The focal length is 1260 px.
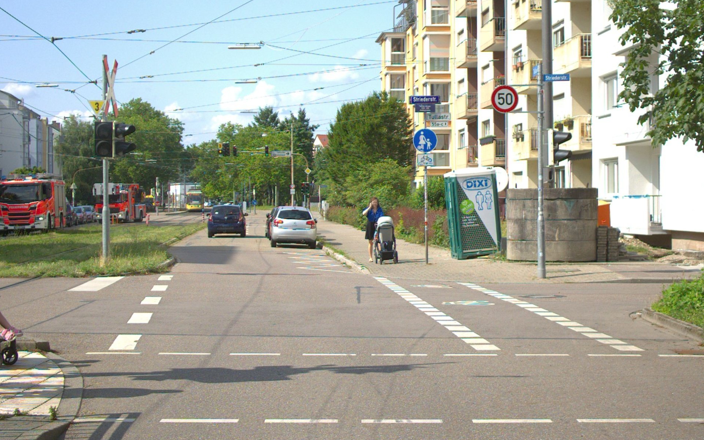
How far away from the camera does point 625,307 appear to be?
18.7 metres

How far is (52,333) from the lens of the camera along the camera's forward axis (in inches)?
565

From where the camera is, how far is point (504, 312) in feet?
57.9

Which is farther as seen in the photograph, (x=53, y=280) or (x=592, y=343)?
(x=53, y=280)

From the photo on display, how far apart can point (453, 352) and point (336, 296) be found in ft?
26.7

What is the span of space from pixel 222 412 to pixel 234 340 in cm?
490

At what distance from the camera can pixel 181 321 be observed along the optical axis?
16.0 meters

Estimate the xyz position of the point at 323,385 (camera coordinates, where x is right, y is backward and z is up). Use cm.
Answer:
(-23, -1036, -134)

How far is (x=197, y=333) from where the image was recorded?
14.5 metres

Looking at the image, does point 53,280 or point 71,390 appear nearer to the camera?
point 71,390

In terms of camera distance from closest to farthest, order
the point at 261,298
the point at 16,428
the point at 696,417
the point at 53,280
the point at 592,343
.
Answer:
the point at 16,428 < the point at 696,417 < the point at 592,343 < the point at 261,298 < the point at 53,280

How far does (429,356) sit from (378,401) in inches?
120

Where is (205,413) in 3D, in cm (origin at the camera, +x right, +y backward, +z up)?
(-103, -892, -135)

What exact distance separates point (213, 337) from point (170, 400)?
15.0ft

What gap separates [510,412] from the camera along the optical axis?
354 inches

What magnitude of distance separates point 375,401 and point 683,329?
675cm

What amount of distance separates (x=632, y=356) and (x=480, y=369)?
6.41ft

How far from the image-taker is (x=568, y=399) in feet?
31.5

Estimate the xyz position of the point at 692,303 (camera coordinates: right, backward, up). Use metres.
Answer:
(4.24, -15.80, -1.04)

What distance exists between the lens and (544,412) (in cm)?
907

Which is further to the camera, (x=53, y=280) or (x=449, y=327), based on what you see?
(x=53, y=280)

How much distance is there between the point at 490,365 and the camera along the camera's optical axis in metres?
11.8

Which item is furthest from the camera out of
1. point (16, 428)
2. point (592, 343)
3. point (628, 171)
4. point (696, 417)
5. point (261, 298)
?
point (628, 171)
